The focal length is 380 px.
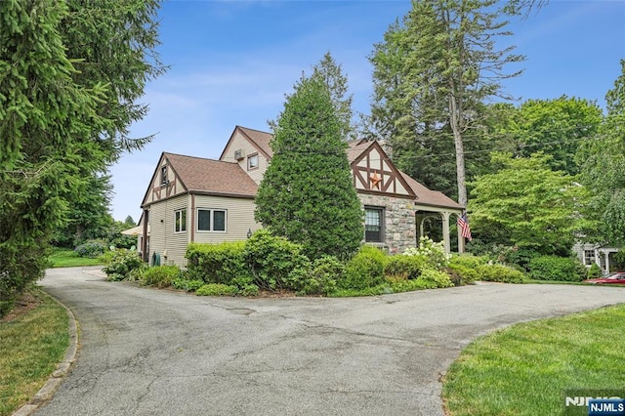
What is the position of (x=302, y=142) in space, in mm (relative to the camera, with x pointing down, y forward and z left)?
(-2065, 11797, 321)

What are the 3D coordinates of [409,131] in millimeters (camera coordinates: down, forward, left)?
(-5874, 28859, -7445)

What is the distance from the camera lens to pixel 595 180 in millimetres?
17422

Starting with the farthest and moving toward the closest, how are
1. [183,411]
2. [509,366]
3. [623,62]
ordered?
[623,62] > [509,366] > [183,411]

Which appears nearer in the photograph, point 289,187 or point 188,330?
point 188,330

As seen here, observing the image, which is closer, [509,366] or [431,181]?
[509,366]

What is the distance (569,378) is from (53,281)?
58.6 ft

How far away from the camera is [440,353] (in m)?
4.95

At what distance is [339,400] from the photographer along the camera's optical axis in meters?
3.42

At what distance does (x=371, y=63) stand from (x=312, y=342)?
1310 inches

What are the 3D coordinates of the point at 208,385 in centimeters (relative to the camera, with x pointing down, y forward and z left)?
(179, 380, 105)

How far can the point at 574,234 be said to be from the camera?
2019 centimetres

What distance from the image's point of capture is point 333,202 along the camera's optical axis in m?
11.7

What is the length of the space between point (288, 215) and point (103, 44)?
6340 millimetres

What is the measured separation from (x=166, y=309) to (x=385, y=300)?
5318 mm

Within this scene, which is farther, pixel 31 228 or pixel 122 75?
pixel 122 75

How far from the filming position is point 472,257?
56.4ft

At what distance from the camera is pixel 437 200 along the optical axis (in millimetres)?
22469

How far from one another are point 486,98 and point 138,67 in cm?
2482

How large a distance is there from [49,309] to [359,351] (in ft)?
23.5

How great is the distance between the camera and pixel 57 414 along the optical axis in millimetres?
3227

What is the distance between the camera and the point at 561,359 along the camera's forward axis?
4504 mm

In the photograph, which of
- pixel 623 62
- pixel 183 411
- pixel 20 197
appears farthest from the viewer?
pixel 623 62
